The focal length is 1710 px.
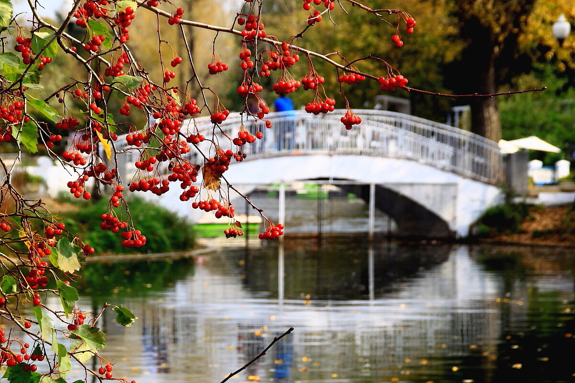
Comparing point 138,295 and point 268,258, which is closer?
point 138,295

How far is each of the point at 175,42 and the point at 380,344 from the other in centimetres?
5703

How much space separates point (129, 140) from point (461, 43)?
4824 centimetres

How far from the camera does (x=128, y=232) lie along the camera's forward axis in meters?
5.79

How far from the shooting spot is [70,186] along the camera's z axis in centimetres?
584

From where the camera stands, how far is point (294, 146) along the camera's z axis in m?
48.1

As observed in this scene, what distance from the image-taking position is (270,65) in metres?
5.82

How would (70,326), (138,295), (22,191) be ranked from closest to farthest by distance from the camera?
(70,326) < (138,295) < (22,191)

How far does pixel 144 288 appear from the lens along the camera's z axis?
30.2m

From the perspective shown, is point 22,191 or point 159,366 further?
point 22,191

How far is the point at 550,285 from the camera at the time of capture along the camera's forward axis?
31.9 meters

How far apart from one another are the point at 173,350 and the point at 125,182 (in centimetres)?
2518

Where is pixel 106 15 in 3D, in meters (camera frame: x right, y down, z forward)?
(-0.60, -0.58, 5.64)

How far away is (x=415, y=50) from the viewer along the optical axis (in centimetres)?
6300

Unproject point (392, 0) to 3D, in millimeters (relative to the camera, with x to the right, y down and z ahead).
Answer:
(3611, -6572, 58781)

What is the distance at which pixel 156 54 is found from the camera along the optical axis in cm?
7837

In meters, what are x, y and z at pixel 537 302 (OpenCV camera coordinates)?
(4.06, 1.81, 27.77)

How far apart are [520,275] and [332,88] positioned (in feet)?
107

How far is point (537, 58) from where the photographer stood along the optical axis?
60187 mm

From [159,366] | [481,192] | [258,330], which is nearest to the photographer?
[159,366]

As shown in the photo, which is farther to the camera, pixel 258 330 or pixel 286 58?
pixel 258 330

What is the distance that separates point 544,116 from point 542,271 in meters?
31.8

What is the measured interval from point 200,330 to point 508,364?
509 cm
